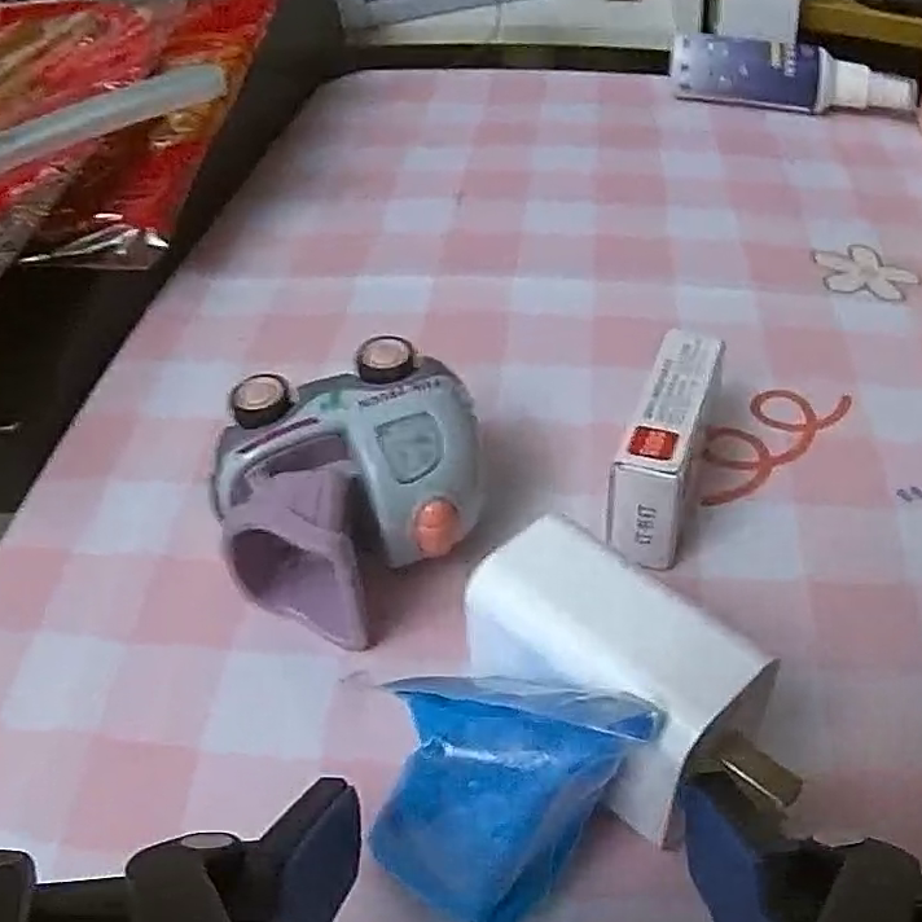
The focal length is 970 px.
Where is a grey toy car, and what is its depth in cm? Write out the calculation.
Location: (351, 481)
Edge pixels: (220, 539), (480, 458)
Size in the image = √((480 − 220)² + (539 − 458)²) = 272 px
Actual size ≈ 5.8 cm
Depth = focal length × actual size / size in the image = 970 × 5.8 / 272 = 20.7 cm
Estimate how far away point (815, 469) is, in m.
0.25
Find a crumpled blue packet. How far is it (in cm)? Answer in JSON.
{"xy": [506, 798], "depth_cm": 15.2}
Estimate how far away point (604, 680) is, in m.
0.16
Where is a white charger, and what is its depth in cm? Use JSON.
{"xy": [611, 655], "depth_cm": 15.7}
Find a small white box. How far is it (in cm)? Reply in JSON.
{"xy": [663, 448], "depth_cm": 20.9}
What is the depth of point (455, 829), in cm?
15.6
